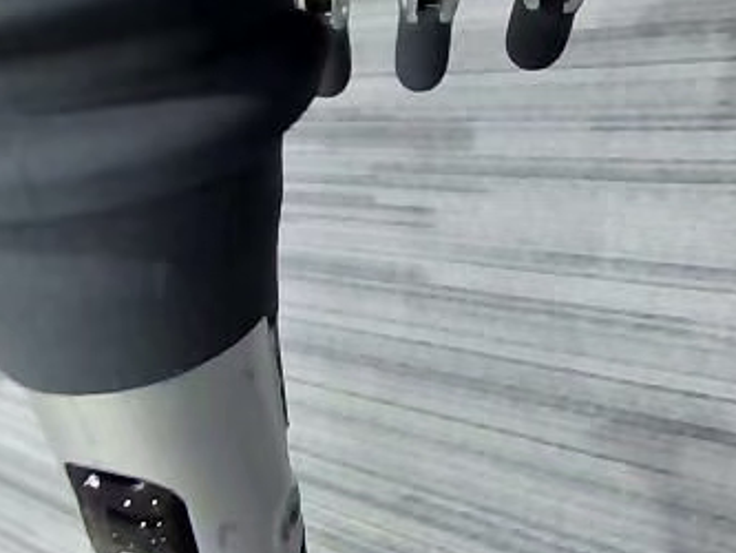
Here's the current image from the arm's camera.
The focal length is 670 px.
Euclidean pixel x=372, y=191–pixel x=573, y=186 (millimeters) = 203
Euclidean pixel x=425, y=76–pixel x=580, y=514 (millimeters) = 516
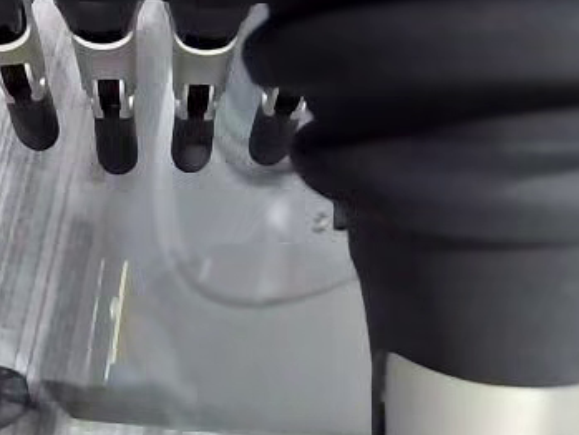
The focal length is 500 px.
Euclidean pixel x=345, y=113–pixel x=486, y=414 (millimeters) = 49
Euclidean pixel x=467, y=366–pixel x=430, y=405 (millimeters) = 11
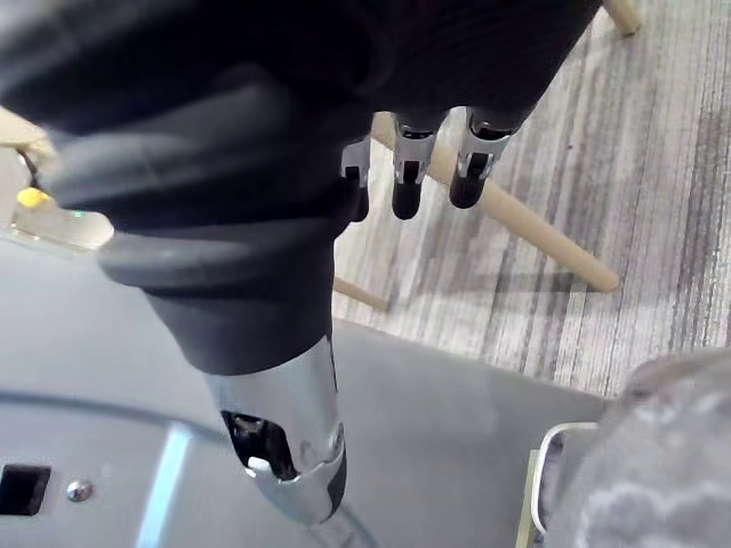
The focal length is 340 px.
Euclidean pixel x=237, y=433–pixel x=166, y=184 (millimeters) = 51
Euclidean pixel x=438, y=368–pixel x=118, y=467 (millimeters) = 173
